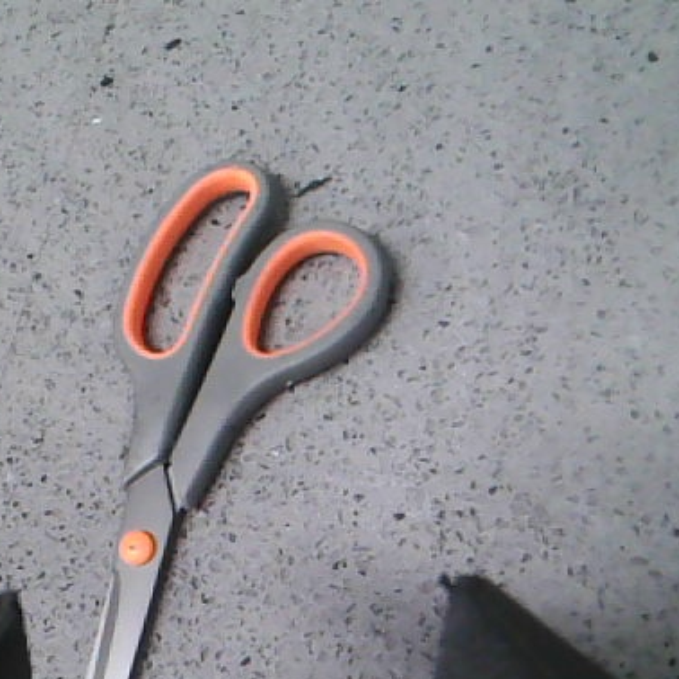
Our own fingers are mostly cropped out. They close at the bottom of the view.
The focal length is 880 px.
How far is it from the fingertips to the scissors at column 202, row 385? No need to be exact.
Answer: 14 centimetres
